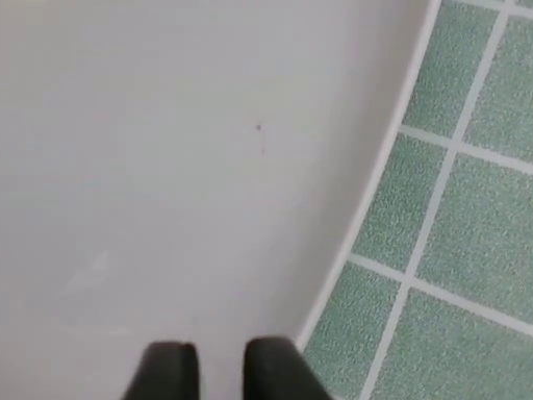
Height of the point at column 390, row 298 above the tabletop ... 0.0 cm.
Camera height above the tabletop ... 26.7 cm.
